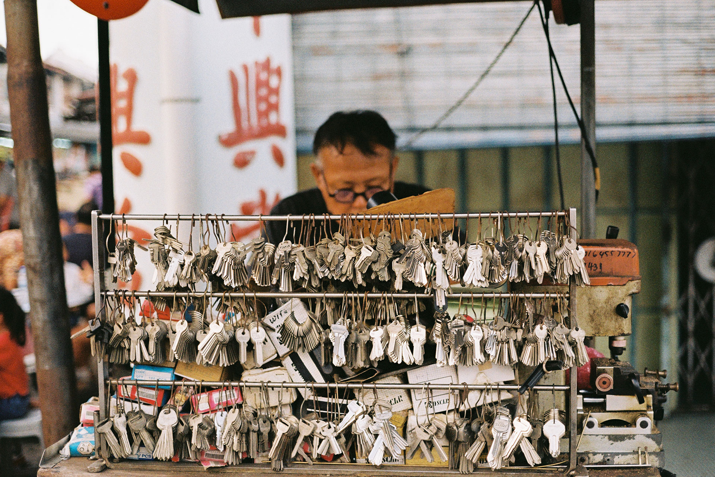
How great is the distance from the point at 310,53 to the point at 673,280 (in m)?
3.73

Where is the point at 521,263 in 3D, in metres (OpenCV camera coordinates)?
(0.57, 0.09, 1.81)

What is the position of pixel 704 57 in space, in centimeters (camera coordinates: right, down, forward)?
(276, -144, 416)

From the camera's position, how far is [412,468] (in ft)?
6.21

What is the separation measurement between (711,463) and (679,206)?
203cm

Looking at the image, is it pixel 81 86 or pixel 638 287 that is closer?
pixel 638 287

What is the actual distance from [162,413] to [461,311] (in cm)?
125

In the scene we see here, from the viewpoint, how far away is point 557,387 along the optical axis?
186 cm

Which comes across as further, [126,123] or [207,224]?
[126,123]

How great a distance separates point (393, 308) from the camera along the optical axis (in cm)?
191

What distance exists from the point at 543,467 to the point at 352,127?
2.84 m

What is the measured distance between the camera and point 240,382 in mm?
1958

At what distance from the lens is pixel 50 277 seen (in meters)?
2.43

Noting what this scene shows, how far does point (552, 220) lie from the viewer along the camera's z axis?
1.90m

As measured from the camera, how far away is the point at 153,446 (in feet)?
6.51

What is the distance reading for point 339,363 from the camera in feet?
6.12

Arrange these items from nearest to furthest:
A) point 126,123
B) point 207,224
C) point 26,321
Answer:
point 207,224, point 26,321, point 126,123

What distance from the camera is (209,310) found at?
2.30 metres

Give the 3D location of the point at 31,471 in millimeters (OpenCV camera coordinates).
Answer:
(-2233, 1597, 3572)

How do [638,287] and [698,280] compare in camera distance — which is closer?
[638,287]

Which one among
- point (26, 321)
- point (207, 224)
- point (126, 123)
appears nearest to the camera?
point (207, 224)

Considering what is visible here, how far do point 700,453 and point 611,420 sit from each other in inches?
101

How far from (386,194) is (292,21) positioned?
2866mm
